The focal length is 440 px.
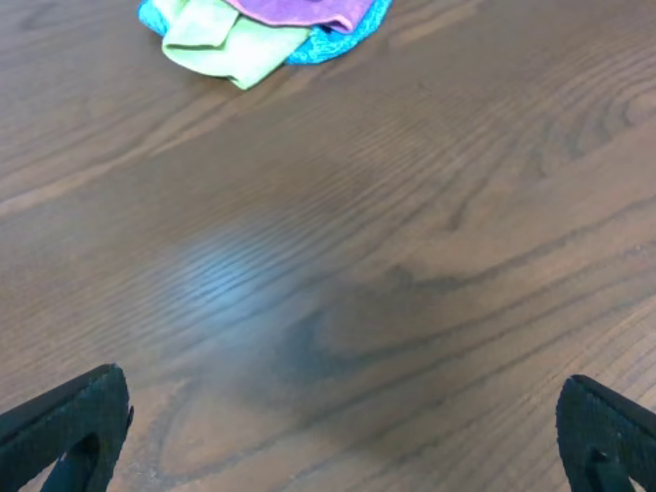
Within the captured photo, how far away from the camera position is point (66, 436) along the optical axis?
7.6 cm

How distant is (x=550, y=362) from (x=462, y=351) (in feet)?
0.149

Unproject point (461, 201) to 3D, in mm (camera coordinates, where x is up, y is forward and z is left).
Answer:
(29, 291, -88)

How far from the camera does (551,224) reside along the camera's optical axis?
274 millimetres

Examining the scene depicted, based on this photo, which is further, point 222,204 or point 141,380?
point 222,204

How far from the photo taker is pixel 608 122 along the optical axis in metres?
0.315

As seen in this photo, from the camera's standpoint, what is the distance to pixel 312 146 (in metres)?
0.330

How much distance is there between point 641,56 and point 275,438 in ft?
1.304

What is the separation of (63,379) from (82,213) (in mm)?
120

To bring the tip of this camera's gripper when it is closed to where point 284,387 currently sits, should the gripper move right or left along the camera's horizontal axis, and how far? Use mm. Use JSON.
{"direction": "left", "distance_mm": 25}

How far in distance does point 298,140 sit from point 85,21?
0.990 ft

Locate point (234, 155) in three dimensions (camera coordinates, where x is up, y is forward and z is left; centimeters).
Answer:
(6.8, 33.4, 7.0)

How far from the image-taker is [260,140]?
0.340 meters

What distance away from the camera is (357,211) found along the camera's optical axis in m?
0.295

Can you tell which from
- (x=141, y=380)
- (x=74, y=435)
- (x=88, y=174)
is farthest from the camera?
(x=88, y=174)

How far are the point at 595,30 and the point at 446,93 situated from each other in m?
0.154

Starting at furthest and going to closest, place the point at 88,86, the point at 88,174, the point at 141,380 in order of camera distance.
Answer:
the point at 88,86
the point at 88,174
the point at 141,380

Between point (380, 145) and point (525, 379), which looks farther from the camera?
point (380, 145)

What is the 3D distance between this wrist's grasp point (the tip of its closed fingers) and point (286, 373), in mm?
153

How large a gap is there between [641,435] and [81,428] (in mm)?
94

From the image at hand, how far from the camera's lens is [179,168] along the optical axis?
0.332 m

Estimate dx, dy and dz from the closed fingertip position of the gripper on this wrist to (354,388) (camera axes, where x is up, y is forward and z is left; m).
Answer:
(-0.041, 0.139, -0.012)

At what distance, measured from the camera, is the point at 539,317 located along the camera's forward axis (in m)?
0.244

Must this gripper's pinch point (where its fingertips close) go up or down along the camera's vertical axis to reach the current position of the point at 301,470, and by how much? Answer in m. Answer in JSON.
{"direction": "down", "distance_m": 0.075}

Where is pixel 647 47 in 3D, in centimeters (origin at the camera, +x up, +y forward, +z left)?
(16.5, 35.4, -26.4)

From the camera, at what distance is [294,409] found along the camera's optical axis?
9.13 inches

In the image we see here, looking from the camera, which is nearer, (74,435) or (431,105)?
(74,435)
